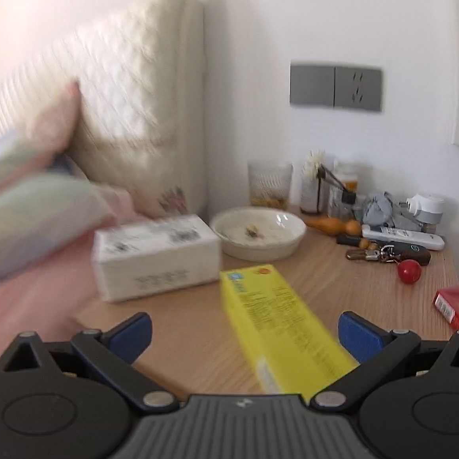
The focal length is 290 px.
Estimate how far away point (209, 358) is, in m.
0.233
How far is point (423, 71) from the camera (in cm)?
37.6
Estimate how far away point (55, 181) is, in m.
0.409
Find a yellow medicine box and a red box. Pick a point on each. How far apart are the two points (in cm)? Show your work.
Yellow medicine box: at (292, 354), depth ≈ 18.9 cm
Red box: at (458, 305), depth ≈ 24.6 cm
Gap in the image plane ≈ 19.5 cm
Depth gap = 24.6 − 18.9 = 5.7 cm
Straight-line distance = √(gap in the image plane² + depth gap²) = √(19.5² + 5.7²) = 20.3 cm
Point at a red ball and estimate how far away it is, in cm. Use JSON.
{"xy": [408, 269], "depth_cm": 31.7}
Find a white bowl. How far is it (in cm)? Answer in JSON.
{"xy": [281, 230], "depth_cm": 44.7}
